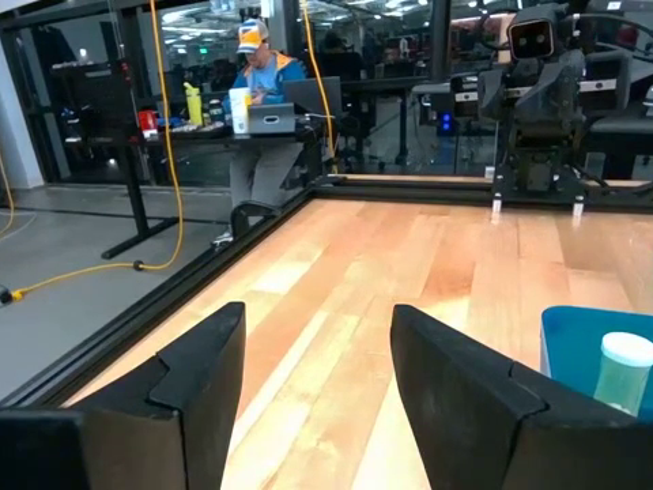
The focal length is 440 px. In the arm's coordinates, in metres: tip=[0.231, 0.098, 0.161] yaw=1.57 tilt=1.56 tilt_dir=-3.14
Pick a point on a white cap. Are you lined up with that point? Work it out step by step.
White cap: at (626, 347)
Spot straight below the gripper: below the image
Offset right in the image ≈ 0.182 m
Offset up in the image ≈ 0.120 m
Image right, in the arm's axes = (cos(yaw), sin(yaw)) = (cos(1.57), sin(1.57)) = (0.001, 1.000)
Image up, in the arm's axes = (-sin(yaw), cos(yaw)) = (-1.000, 0.001)
Move = offset right × image right + offset up × image up = 0.182 × (0.001, 1.000) + 0.120 × (-1.000, 0.001) = (-0.120, 0.182) m
Target = tip + move = (0.231, 0.098) + (-0.120, 0.182) = (0.111, 0.280) m
Distance to move = √((-0.120)² + 0.182²) = 0.218 m
Lined up (within 0.02 m)? 0.218 ≥ 0.02, so no
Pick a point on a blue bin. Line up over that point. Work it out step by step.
Blue bin: at (574, 328)
Spot straight below the gripper: below the image
Offset right in the image ≈ 0.181 m
Offset up in the image ≈ 0.164 m
Image right, in the arm's axes = (cos(yaw), sin(yaw)) = (cos(1.57), sin(1.57)) = (0.001, 1.000)
Image up, in the arm's axes = (-sin(yaw), cos(yaw)) = (-1.000, 0.001)
Move = offset right × image right + offset up × image up = 0.181 × (0.001, 1.000) + 0.164 × (-1.000, 0.001) = (-0.164, 0.181) m
Target = tip + move = (0.231, 0.098) + (-0.164, 0.181) = (0.067, 0.279) m
Distance to move = √((-0.164)² + 0.181²) = 0.244 m
Lined up before the move (within 0.02 m)? 0.244 ≥ 0.02, so no
